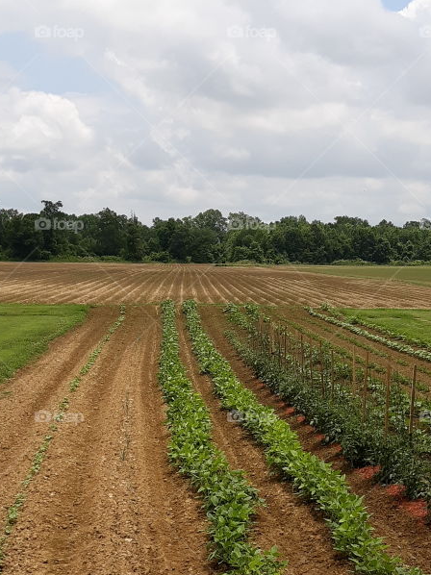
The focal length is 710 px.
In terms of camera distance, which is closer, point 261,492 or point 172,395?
point 261,492

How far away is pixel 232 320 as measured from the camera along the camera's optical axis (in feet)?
149

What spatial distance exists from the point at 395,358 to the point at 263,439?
564 inches

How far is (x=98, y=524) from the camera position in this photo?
1204 centimetres

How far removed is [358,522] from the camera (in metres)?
10.9

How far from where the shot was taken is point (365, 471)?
47.5 ft

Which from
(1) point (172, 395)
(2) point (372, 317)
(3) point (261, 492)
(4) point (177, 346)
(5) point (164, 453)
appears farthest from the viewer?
(2) point (372, 317)

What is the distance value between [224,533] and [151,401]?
36.0 ft

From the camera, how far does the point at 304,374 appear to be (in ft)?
75.5

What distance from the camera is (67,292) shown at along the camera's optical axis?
64.7 meters

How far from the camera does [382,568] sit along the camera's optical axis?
9.40 metres

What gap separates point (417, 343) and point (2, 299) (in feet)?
117

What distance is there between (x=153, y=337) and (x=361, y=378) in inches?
623

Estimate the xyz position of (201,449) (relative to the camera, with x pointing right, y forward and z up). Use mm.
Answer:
(-304, 15166, -3564)

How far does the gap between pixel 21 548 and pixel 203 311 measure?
134ft

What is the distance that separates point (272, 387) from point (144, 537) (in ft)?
39.2

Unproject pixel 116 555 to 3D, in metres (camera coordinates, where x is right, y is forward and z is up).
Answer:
(-1.55, 10.77, -4.22)

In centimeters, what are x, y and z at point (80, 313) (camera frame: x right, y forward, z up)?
(-909, 4796, -191)

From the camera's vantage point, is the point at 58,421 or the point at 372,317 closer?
the point at 58,421

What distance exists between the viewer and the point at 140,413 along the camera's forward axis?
65.0 feet

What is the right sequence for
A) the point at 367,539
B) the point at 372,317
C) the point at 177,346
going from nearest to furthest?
the point at 367,539 → the point at 177,346 → the point at 372,317

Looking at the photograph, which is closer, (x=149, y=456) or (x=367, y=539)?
(x=367, y=539)

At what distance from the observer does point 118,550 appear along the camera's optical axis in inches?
431
